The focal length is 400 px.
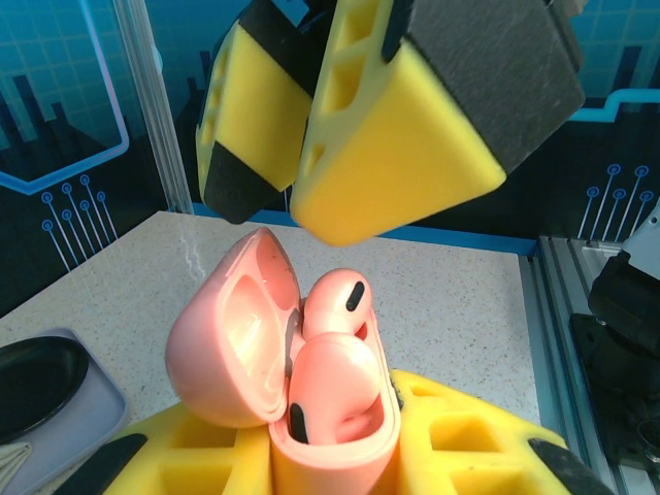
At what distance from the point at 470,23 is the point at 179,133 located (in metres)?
0.843

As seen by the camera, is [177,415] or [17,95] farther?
[17,95]

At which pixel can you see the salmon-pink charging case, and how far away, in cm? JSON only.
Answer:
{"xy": [335, 438], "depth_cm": 6.3}

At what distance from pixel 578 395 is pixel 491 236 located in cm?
35.1

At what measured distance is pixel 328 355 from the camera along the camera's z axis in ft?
0.210

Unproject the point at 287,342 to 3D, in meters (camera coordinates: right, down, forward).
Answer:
(-0.008, 0.017, 0.073)

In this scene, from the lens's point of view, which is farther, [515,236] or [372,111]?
[515,236]

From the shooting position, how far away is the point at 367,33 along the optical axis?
8.1cm

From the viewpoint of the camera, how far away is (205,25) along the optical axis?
691 millimetres

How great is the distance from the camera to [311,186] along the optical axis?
0.078 m

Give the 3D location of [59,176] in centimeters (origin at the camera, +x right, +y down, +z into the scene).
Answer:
(-43.1, -11.2, 63.3)

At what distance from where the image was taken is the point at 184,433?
6.4cm

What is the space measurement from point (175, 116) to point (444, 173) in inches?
32.81

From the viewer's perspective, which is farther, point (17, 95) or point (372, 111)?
point (17, 95)

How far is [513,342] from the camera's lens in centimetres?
48.3

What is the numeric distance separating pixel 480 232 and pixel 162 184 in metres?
0.649

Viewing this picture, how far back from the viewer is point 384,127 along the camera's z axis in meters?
0.069

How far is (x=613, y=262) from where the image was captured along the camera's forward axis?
0.365 meters
